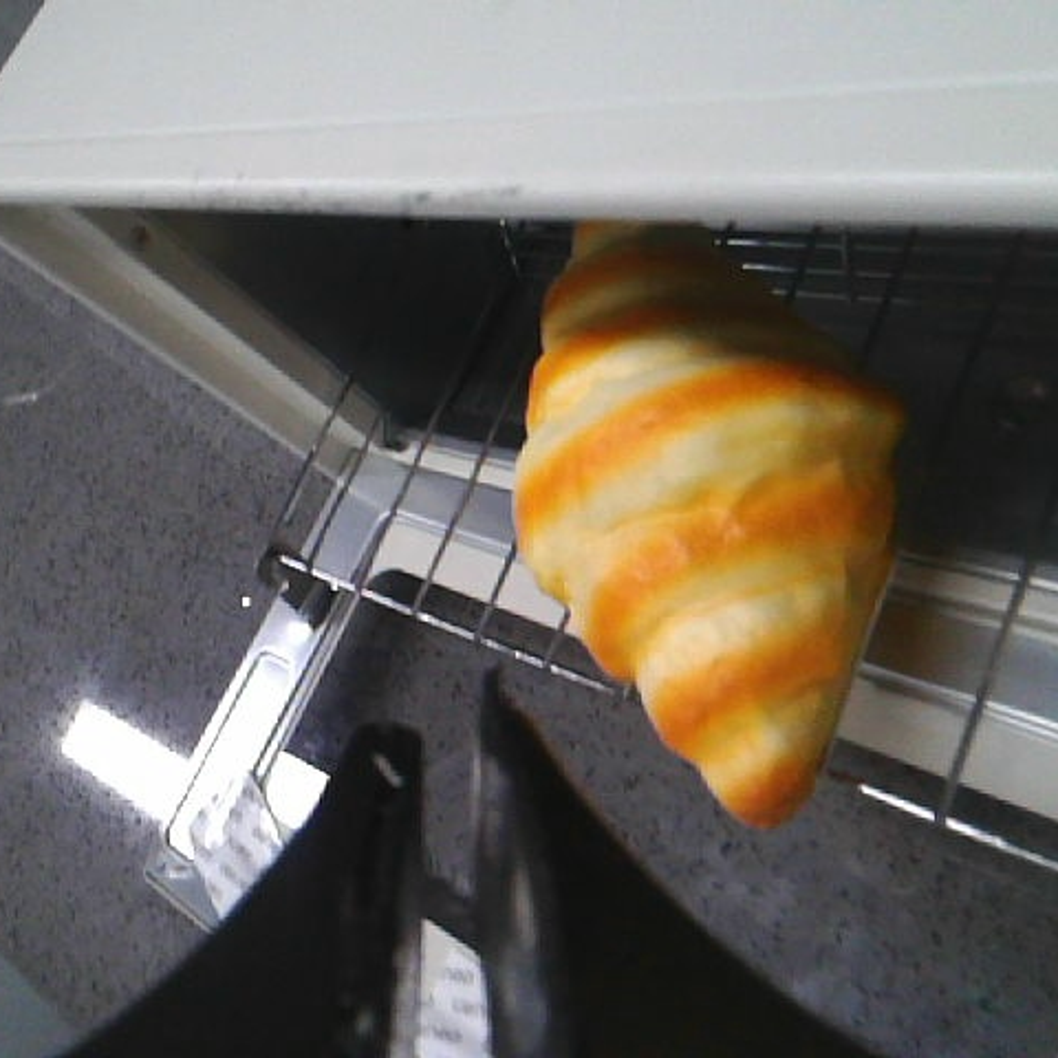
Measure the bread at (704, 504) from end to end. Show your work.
True size ≈ 9.9 cm
Edges: (665, 741), (743, 273)
Size in pixels = sqrt((743 - 665)^2 + (741 - 273)^2) = 474 px
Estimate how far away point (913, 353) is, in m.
0.297
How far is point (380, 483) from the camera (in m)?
0.362
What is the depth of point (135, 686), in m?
0.447
